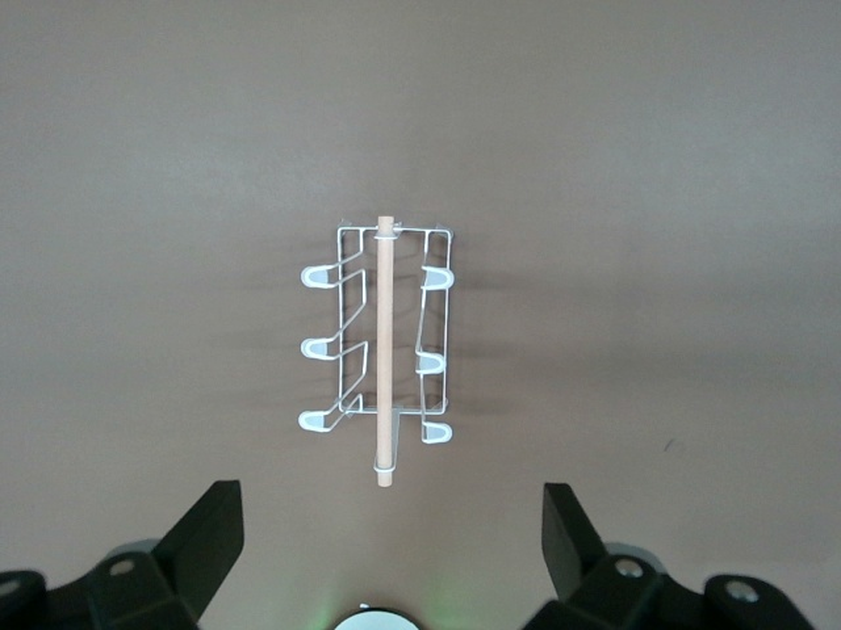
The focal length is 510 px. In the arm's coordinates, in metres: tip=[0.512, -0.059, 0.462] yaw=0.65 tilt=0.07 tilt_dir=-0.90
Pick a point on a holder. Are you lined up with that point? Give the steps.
Holder: at (381, 335)
Spot straight below the gripper: (415, 312)
Error right in the image ≈ -0.027 m
Error up in the image ≈ 0.006 m (as if seen from straight overhead; perspective puts the point's pixel below the landing spot)
Image right, in the arm's axes = (cos(yaw), sin(yaw)) = (cos(0.65), sin(0.65)) = (0.796, 0.605)
Image up, in the arm's axes = (-sin(yaw), cos(yaw)) = (-0.605, 0.796)
Move = error right × image right + error up × image up = -0.027 × (0.796, 0.605) + 0.006 × (-0.605, 0.796) = (-0.025, -0.012) m
Target = tip + move = (0.512, -0.059) + (-0.025, -0.012) = (0.487, -0.071) m
Distance to move = √((-0.025)² + (-0.012)²) = 0.028 m
Lined up (within 0.02 m)? 0.028 ≥ 0.02, so no
